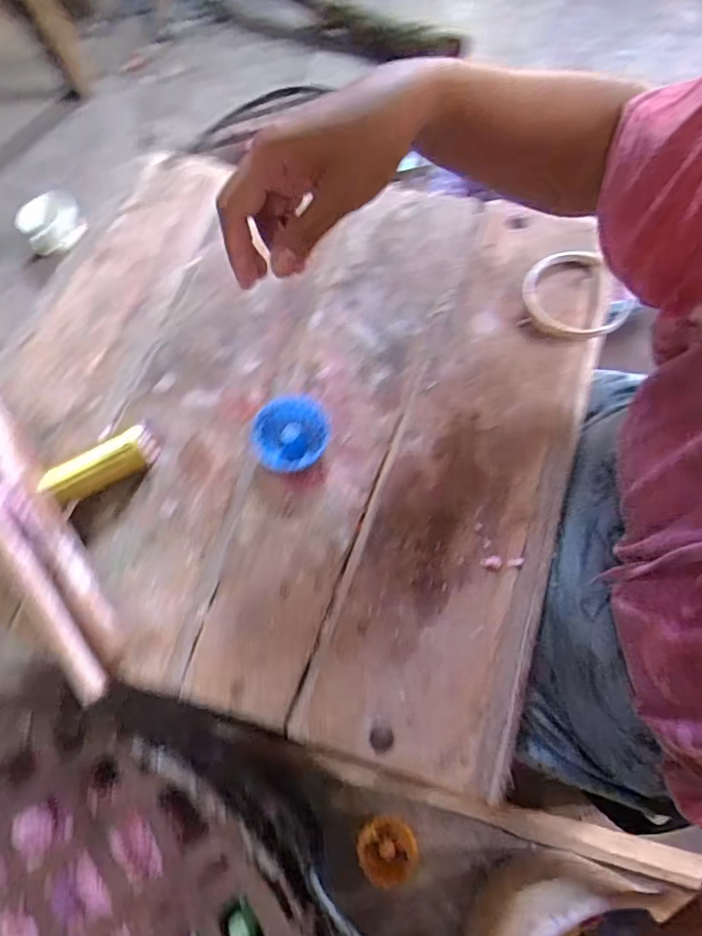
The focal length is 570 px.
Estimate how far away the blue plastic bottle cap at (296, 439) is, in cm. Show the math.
Edge pixels: (251, 433), (331, 433)
True span ≈ 6.5 cm
Apparent span = 331 − 251 = 80 px
Distance from the camera = focal length × true span / apparent span = 570 × 6.5 / 80 = 46.3 cm
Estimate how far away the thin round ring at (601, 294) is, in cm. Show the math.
Edge pixels: (521, 300), (635, 300)
True span ≈ 10.1 cm
Apparent span = 635 − 521 = 114 px
Distance from the camera = focal length × true span / apparent span = 570 × 10.1 / 114 = 50.5 cm
